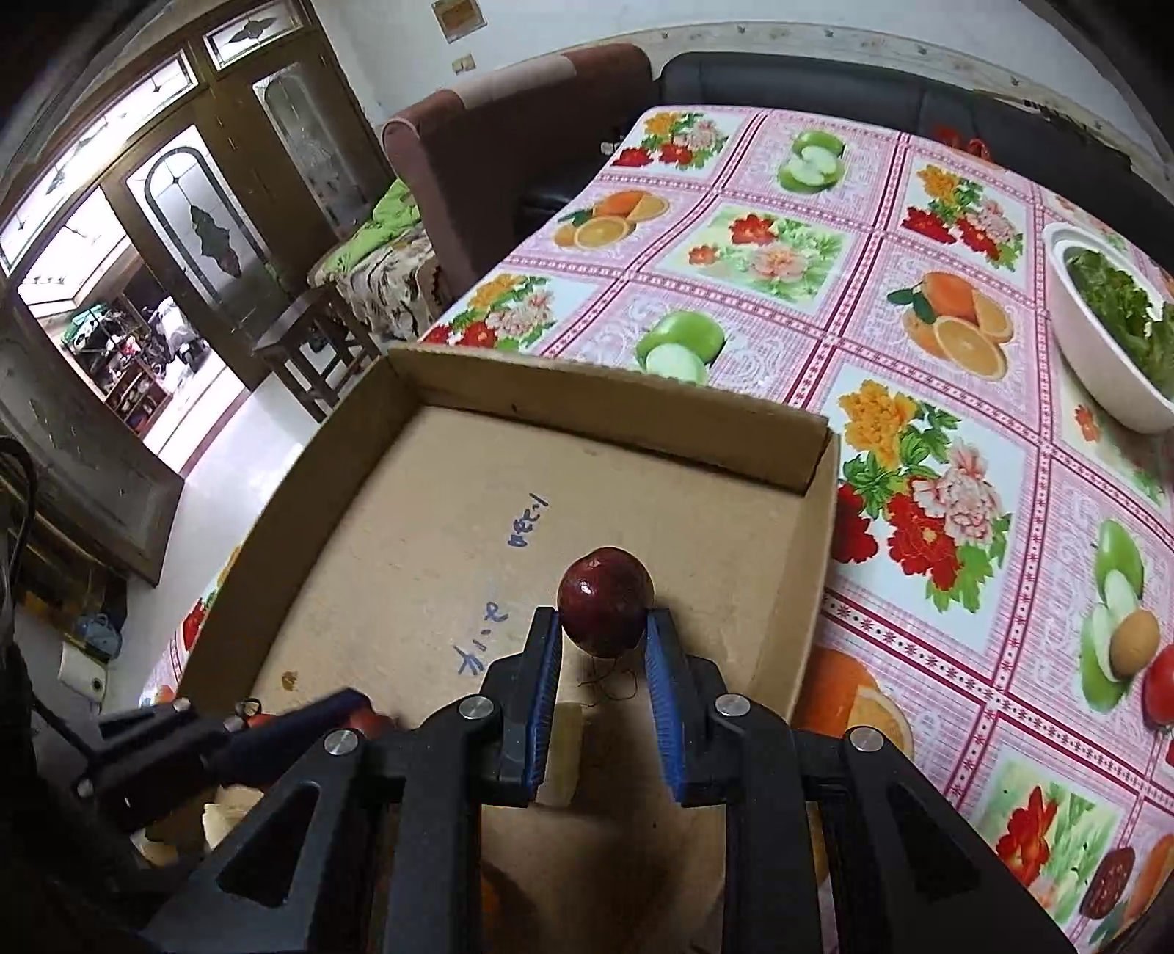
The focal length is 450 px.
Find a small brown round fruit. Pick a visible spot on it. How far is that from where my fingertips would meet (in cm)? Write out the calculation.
Where the fingertips would meet: at (603, 629), depth ≈ 12.9 cm
Small brown round fruit: at (605, 591), depth ≈ 11.3 cm
Forward = object depth − fingertip depth = 11.3 − 12.9 = -1.6 cm
Right of the fingertips ≈ 0.1 cm
Down from the fingertips ≈ -1.5 cm
Straight-line distance = √(forward² + right² + down²) = √((-1.6)² + 0.1² + (-1.5)²) = 2.2 cm
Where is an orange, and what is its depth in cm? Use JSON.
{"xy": [960, 339], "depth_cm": 16.7}
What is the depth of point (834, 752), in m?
0.065
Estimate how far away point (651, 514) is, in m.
0.160
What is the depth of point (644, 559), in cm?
15.2
